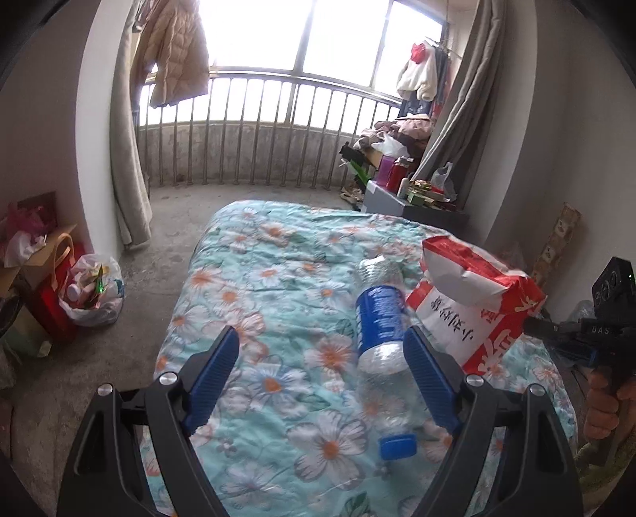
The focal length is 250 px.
Check whether the distance from the camera to the surface at (419,153) exceeds 300 centimeters. (yes/no)
no
Check whether the distance from the camera to the surface at (487,133) exceeds 63 centimeters. (yes/no)
yes
Check whether the distance from the camera to the surface at (369,172) exceeds 60 centimeters. (yes/no)
yes
Check whether the distance from the camera to the surface at (303,443) exceeds 10 centimeters. (yes/no)
yes
Check whether the distance from the camera to the surface at (122,246) exceeds 49 centimeters. (yes/no)
yes
Check whether the distance from the camera to the surface at (349,124) exceeds 400 centimeters. (yes/no)
no
